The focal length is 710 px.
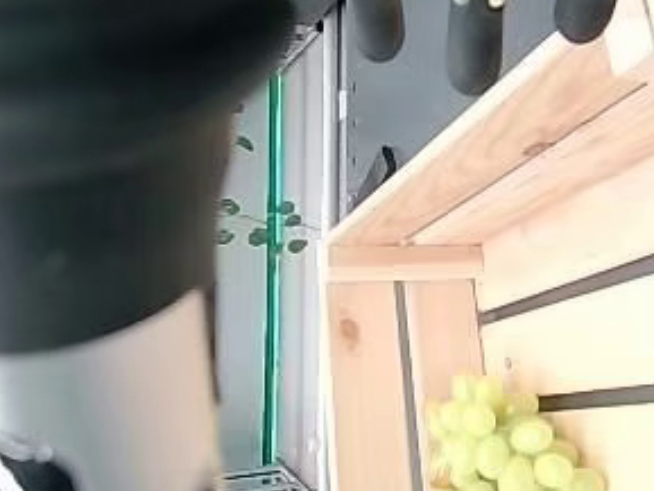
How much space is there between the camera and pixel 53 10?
0.05 metres

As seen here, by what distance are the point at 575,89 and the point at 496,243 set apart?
221 millimetres

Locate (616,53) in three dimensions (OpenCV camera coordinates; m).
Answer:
(0.083, -0.055, 0.196)

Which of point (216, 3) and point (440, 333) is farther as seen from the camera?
point (440, 333)

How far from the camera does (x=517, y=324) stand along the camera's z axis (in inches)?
18.02

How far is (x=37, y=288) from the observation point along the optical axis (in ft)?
0.20

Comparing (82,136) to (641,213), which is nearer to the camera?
(82,136)

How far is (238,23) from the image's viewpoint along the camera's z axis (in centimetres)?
5.7

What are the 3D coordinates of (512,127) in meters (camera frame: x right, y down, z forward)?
(0.082, -0.052, 0.306)

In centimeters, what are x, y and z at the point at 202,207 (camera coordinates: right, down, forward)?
(-1.1, -0.3, 6.4)

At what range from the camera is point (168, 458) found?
0.07 metres

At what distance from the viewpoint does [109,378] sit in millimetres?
67

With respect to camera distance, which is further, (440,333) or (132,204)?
(440,333)

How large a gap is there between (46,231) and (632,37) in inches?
7.08

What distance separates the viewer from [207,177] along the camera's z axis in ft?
0.20

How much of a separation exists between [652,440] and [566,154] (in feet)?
0.48

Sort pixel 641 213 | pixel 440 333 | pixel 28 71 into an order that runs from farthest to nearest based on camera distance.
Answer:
pixel 440 333 > pixel 641 213 > pixel 28 71

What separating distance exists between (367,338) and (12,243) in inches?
16.81

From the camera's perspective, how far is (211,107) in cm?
5.8

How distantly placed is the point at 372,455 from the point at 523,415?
10.3 centimetres

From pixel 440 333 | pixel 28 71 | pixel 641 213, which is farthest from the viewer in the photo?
pixel 440 333

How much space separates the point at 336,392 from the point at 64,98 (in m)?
0.42

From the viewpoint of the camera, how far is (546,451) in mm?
389
